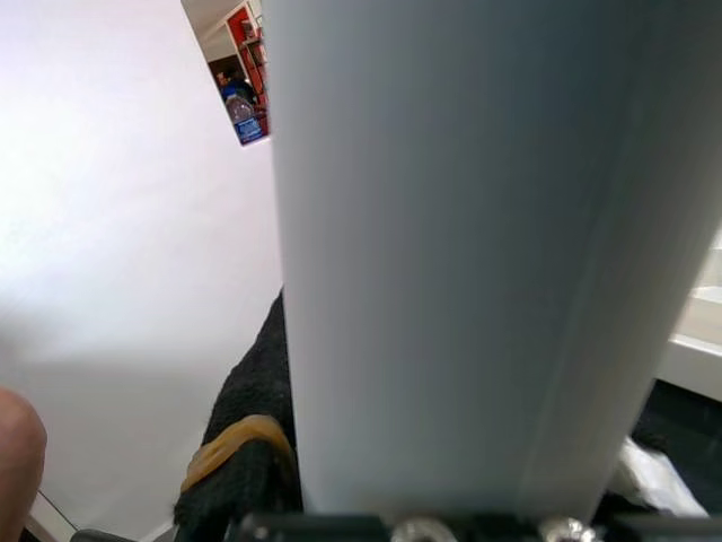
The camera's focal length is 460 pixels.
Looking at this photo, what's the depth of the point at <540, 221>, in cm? 4.5 centimeters
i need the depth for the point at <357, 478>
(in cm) 6.7 centimeters
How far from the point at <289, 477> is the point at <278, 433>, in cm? 0.7 centimeters
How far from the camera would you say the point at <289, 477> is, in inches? 2.8 inches
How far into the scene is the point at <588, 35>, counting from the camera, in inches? 1.5 inches
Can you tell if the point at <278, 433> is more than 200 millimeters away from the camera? No
